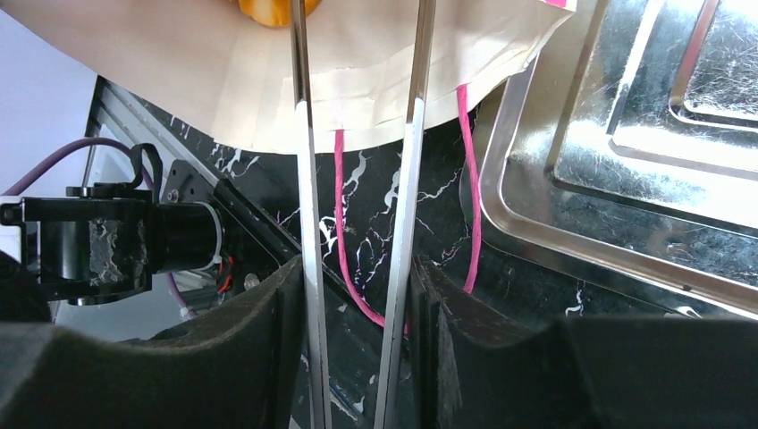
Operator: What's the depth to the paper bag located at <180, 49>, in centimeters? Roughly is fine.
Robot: 20
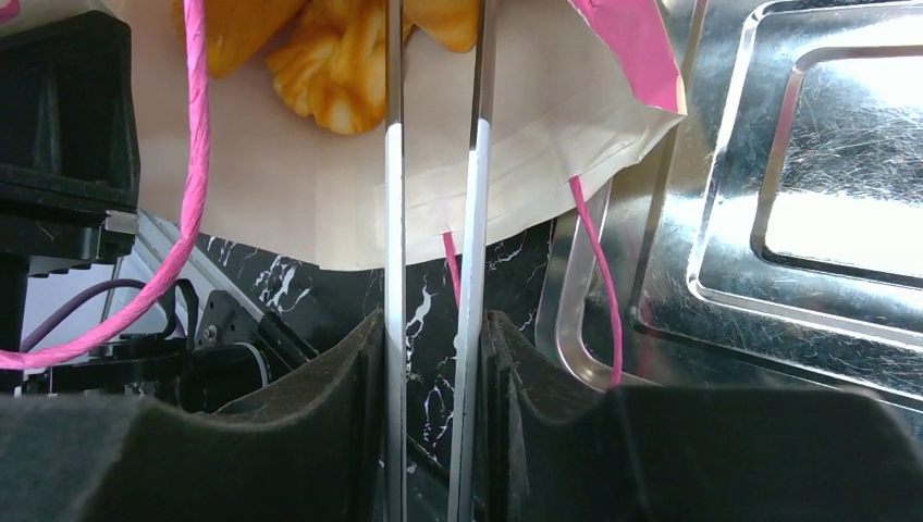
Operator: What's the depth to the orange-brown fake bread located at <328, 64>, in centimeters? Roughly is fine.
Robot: 24
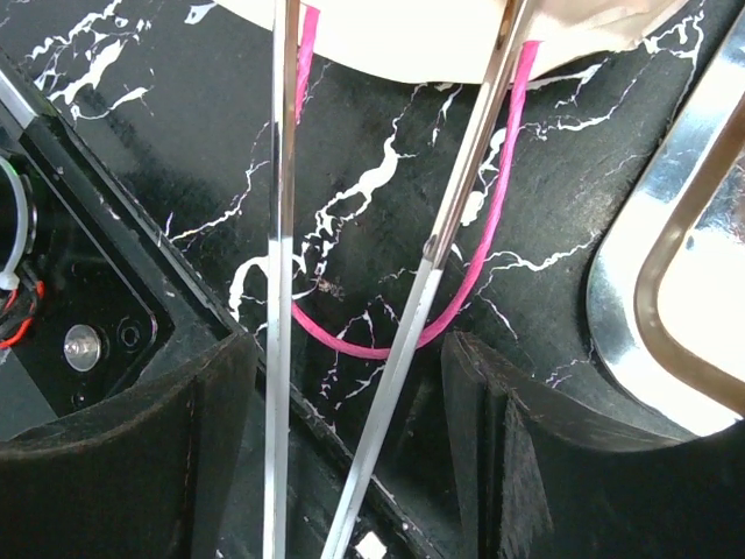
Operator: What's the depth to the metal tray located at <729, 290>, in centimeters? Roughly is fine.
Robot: 14
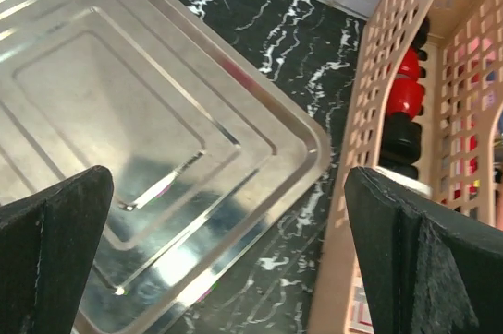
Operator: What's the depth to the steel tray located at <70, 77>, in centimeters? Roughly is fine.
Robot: 37
